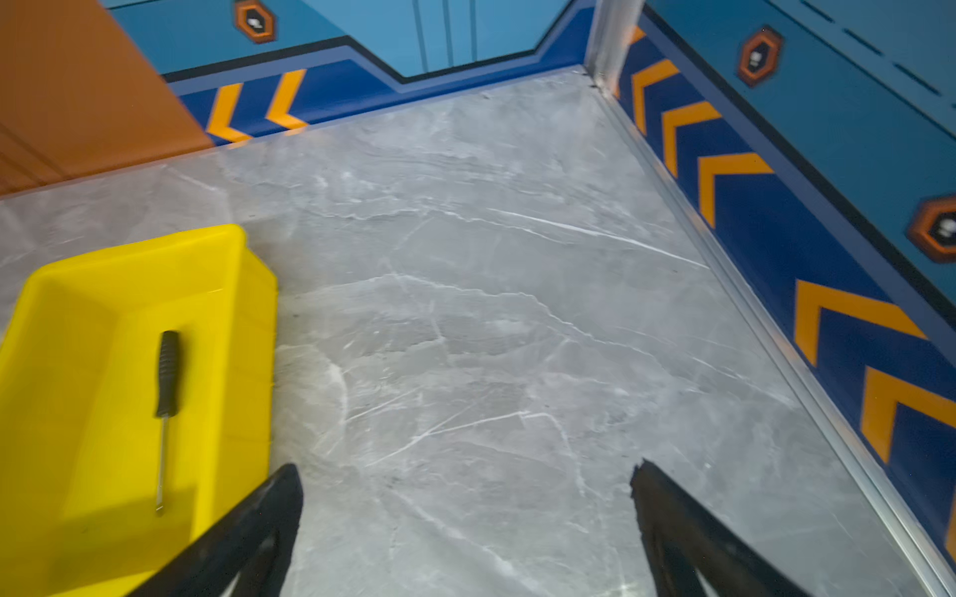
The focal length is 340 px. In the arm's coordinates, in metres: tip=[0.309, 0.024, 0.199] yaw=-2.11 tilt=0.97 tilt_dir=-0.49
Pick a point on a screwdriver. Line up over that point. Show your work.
Screwdriver: pixel (167, 407)
Going straight down, the gripper lands at: (488, 492)
Gap right in the image ≈ -0.272 m
Gap up in the image ≈ 0.057 m
Image right, in the arm's axes = (cos(yaw), sin(yaw)) = (cos(-2.11), sin(-2.11)) = (-0.513, -0.858)
Image up, in the arm's axes = (-sin(yaw), cos(yaw)) = (0.858, -0.513)
Move = gap right × image right + gap up × image up = -0.272 × (-0.513, -0.858) + 0.057 × (0.858, -0.513) = (0.188, 0.204) m
Goal = tip + move = (0.309, 0.024) + (0.188, 0.204) = (0.497, 0.228) m
Distance to move = √(0.188² + 0.204²) = 0.277 m
Lined up already (within 0.02 m)? 0.277 ≥ 0.02, so no
